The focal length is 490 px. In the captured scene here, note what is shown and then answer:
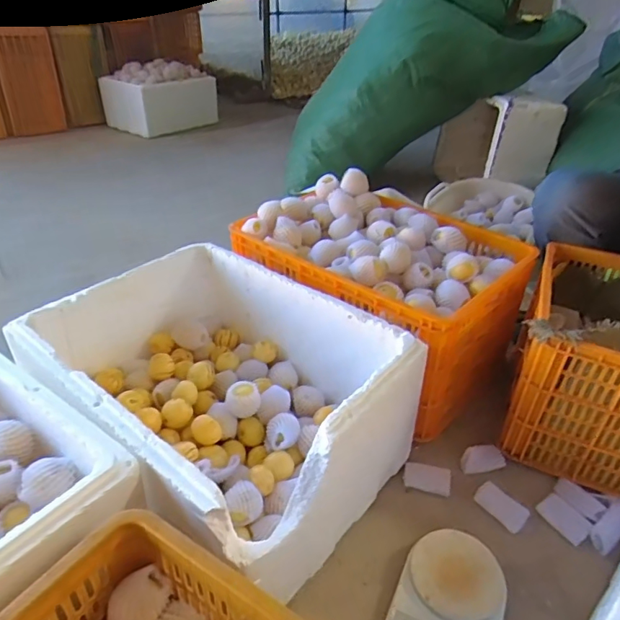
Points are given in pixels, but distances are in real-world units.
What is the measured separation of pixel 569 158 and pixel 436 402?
4.017ft

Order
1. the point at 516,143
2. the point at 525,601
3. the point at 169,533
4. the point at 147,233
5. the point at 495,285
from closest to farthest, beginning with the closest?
1. the point at 169,533
2. the point at 525,601
3. the point at 495,285
4. the point at 516,143
5. the point at 147,233

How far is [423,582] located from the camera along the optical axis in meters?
0.756

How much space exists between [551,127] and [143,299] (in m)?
1.488

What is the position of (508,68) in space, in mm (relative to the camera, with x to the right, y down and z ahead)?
(690, -839, 1679)

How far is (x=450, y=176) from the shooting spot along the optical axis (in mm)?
2167

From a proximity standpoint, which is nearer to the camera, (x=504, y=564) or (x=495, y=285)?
(x=504, y=564)

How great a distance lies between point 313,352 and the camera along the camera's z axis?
1.001m

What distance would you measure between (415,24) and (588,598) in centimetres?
163.0

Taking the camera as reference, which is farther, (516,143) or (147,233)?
(147,233)

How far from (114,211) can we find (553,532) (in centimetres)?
185.0

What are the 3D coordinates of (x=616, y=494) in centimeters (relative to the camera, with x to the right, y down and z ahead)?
(57.1, 34.5, 91.1)

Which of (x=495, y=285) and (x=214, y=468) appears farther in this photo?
(x=495, y=285)

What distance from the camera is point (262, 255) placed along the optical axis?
1106 mm

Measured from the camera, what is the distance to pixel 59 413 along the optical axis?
0.683 m

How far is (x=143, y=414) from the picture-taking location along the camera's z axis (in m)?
0.878

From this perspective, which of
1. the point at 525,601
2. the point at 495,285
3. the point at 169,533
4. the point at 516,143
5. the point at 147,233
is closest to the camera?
the point at 169,533

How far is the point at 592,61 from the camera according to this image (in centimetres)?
218.3

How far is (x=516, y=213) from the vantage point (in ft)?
5.644

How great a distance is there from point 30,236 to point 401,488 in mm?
1573

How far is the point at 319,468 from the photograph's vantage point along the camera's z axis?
0.666 meters

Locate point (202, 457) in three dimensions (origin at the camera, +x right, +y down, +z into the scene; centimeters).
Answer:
(-18.0, 24.6, 83.3)

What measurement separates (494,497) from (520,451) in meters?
0.117
